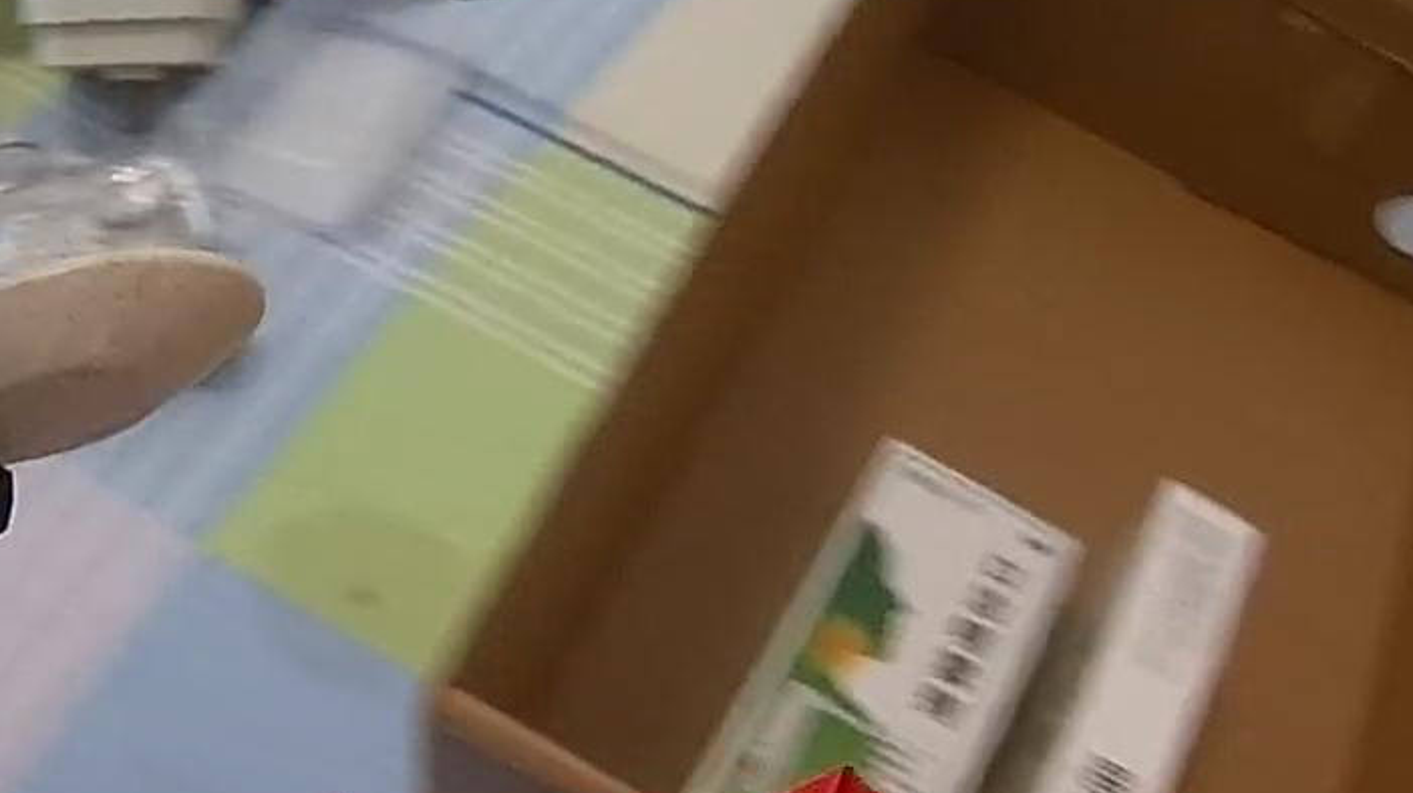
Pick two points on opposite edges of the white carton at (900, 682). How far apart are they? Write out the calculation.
Real size ≈ 5.8 cm
Edges: (785, 619), (998, 736)
Apparent size = √((998 - 785)² + (736 - 619)²) = 243 px
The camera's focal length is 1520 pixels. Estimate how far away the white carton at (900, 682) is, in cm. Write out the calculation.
Depth = focal length · real size / apparent size = 1520 · 5.8 / 243 = 36.3 cm
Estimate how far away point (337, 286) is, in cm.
42.4
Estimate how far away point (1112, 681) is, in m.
0.311
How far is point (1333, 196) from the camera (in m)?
0.441
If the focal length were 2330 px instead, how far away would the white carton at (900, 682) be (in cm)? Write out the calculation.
Depth = focal length · real size / apparent size = 2330 · 5.8 / 243 = 55.6 cm
